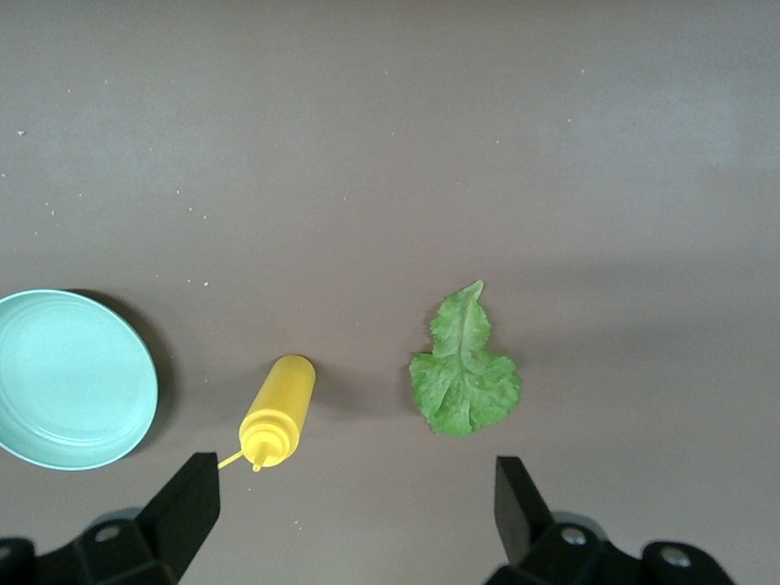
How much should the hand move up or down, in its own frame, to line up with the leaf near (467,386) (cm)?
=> down by 7.8 cm
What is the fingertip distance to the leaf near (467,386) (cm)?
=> 35.2 cm
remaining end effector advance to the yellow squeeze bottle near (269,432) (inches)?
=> 7.5 in
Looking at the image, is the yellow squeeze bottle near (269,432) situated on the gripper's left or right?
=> left
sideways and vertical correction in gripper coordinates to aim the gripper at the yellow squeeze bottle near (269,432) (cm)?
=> left by 8.1 cm / down by 6.8 cm
